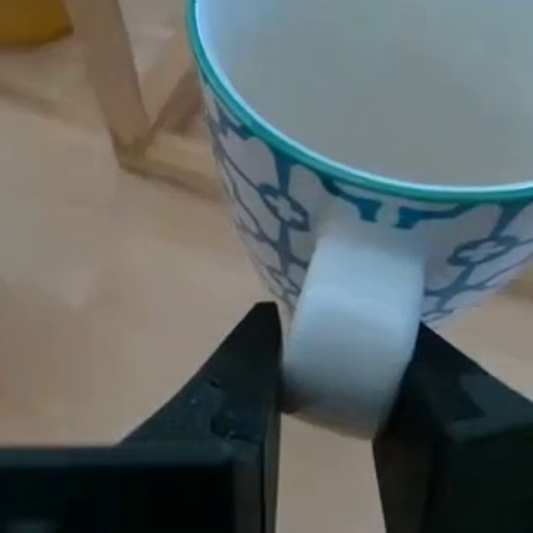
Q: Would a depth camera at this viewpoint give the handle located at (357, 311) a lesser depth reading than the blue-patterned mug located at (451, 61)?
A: Yes
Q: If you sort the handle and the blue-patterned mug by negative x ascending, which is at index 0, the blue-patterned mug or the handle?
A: The blue-patterned mug
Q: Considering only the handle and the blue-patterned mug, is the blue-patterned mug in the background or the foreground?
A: The background
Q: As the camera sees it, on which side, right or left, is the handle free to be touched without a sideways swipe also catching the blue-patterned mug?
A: Left
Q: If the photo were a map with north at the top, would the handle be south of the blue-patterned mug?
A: Yes
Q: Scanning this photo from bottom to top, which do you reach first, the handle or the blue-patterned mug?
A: The handle
